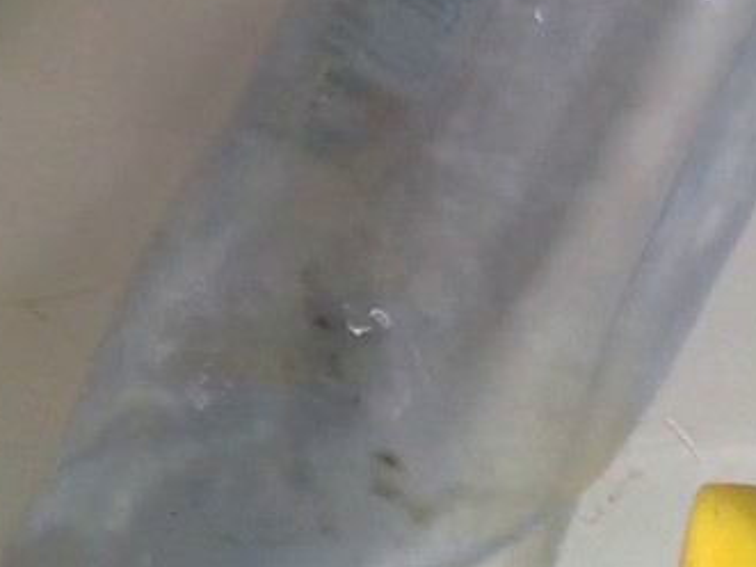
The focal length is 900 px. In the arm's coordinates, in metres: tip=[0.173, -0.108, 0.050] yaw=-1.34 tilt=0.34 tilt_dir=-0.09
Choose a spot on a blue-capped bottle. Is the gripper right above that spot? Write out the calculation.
Blue-capped bottle: pixel (409, 309)
Going straight down, the gripper lands at: (290, 447)
Offset right in the picture ≈ 0.016 m
Offset up in the picture ≈ 0.017 m
Picture right, in the arm's axes = (cos(yaw), sin(yaw)) = (cos(-1.34), sin(-1.34)) = (0.229, -0.973)
Picture up, in the arm's axes = (-sin(yaw), cos(yaw)) = (0.973, 0.229)
Move = offset right × picture right + offset up × picture up = 0.016 × (0.229, -0.973) + 0.017 × (0.973, 0.229) = (0.020, -0.012) m
Target = tip + move = (0.173, -0.108) + (0.020, -0.012) = (0.193, -0.120) m
Distance to move = √(0.020² + (-0.012)²) = 0.023 m
Lined up (within 0.02 m)? 0.023 ≥ 0.02, so no
